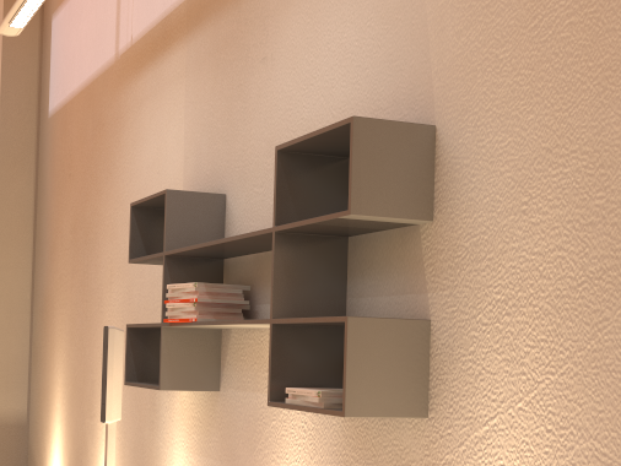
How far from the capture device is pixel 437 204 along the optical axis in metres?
2.98

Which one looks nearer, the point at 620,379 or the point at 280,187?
the point at 620,379

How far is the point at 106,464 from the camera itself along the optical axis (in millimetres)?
4877

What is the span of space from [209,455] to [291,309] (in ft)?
4.19

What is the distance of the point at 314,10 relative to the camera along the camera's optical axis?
12.3ft

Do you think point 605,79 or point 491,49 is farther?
point 491,49

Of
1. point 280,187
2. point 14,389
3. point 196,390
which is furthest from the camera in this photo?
point 14,389

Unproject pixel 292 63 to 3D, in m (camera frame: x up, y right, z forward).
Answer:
(0.59, -0.07, 3.89)

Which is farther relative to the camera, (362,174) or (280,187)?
(280,187)

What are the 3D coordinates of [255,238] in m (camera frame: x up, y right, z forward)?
(-0.02, -0.18, 3.52)

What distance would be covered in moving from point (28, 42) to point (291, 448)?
203 inches

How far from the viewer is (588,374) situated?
2.40 metres

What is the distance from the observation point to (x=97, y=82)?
631 centimetres

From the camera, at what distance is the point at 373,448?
318 cm

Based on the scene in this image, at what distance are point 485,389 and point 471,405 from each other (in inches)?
2.7

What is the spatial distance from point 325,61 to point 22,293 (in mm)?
4711

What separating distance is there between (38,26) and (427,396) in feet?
19.3

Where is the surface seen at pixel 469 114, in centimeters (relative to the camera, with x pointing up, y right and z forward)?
(30, 40, 288)

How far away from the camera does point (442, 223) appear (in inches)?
116

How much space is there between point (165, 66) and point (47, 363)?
8.92 ft

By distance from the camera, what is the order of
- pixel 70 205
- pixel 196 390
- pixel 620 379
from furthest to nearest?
pixel 70 205
pixel 196 390
pixel 620 379

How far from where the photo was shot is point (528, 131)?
8.72ft

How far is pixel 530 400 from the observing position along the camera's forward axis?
8.40 feet
